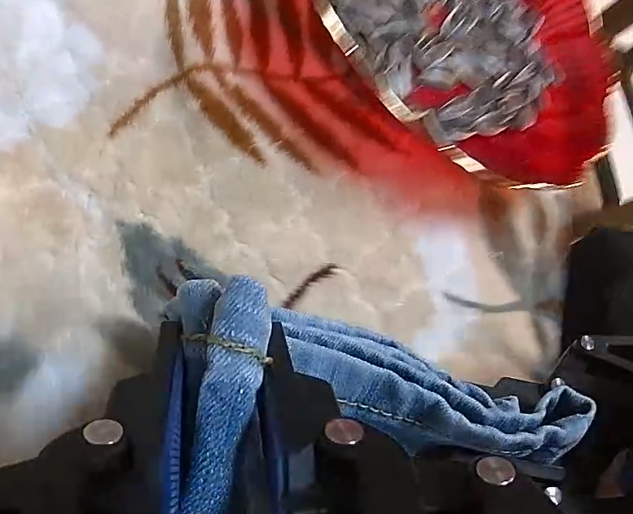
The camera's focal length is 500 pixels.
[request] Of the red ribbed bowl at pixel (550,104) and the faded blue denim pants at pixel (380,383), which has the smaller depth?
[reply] faded blue denim pants
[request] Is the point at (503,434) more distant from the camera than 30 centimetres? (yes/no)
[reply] no
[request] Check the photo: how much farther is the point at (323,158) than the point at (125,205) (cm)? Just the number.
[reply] 3.4
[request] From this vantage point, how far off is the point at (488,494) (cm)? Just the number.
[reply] 7.1
